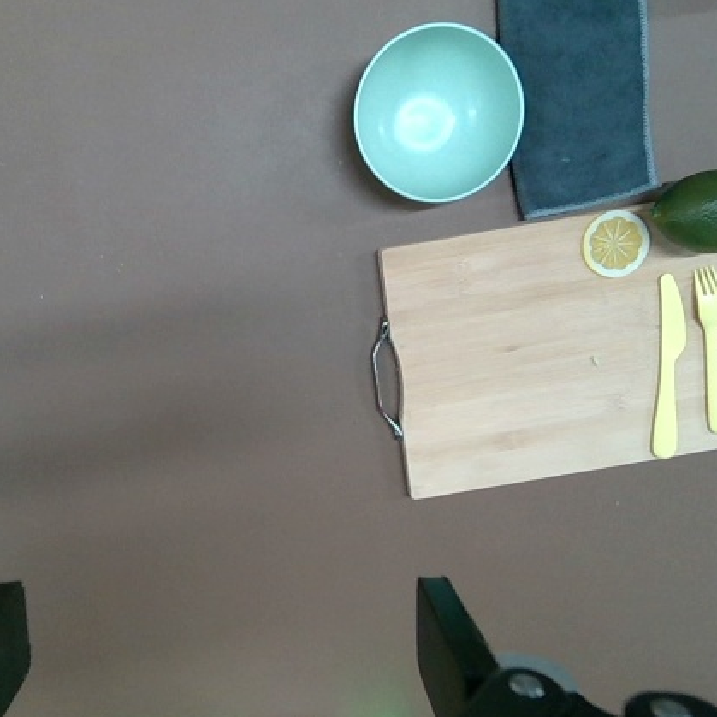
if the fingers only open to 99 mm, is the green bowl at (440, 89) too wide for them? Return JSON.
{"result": true}
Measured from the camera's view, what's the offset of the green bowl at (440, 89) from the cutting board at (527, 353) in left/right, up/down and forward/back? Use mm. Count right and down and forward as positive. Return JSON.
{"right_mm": -90, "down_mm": -217, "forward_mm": -48}
